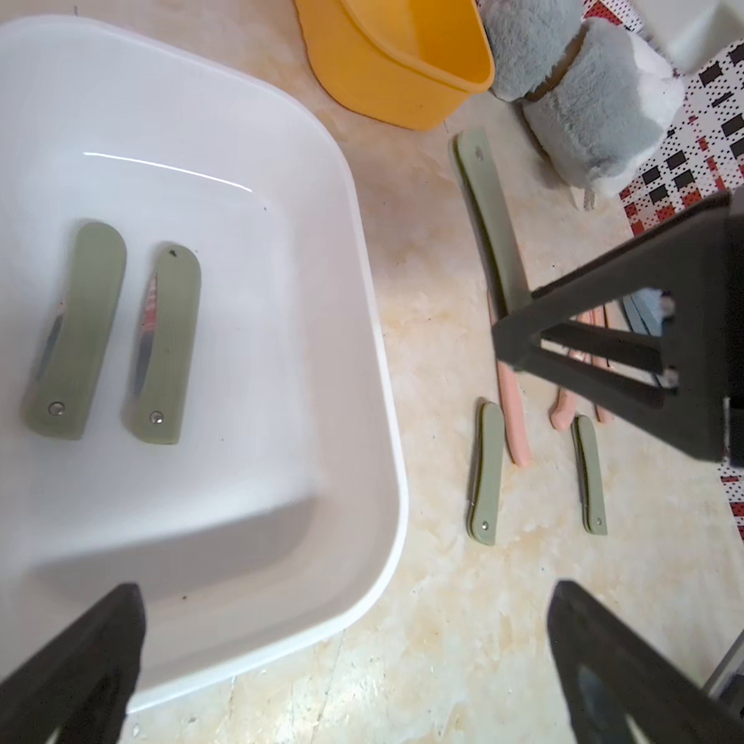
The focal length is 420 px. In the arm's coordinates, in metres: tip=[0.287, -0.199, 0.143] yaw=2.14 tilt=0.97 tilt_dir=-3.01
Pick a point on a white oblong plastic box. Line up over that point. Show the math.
White oblong plastic box: at (253, 522)
Going straight down, the gripper lands at: (198, 571)
Gap right in the image: about 0.025 m
Gap up in the image: about 0.021 m
Image right, in the arm's axes = (cos(yaw), sin(yaw)) = (cos(2.14), sin(2.14)) = (-0.539, 0.842)
Image up, in the arm's axes = (-sin(yaw), cos(yaw)) = (-0.842, -0.539)
Move = gap right * image right + gap up * image up = 0.025 * (-0.539, 0.842) + 0.021 * (-0.842, -0.539) = (-0.031, 0.010) m
New position = tip + move = (0.287, -0.199) + (-0.031, 0.010) = (0.256, -0.189) m
Distance to move = sqrt((-0.031)^2 + 0.010^2) = 0.033 m
Lined up already (within 0.02 m)? 0.033 >= 0.02, so no
